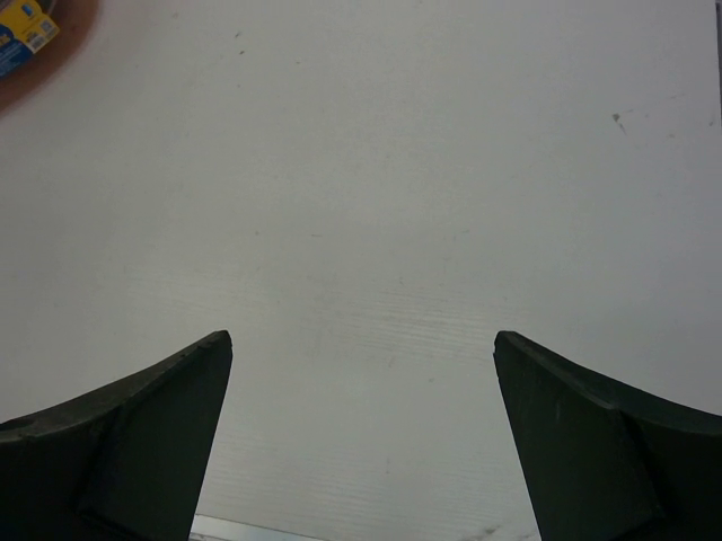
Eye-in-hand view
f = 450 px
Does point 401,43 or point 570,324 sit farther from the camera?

point 401,43

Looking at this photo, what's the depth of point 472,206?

445 mm

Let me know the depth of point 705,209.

430 mm

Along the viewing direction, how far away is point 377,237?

444 mm

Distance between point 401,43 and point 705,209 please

363 mm

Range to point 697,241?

421 mm

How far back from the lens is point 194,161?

483 mm

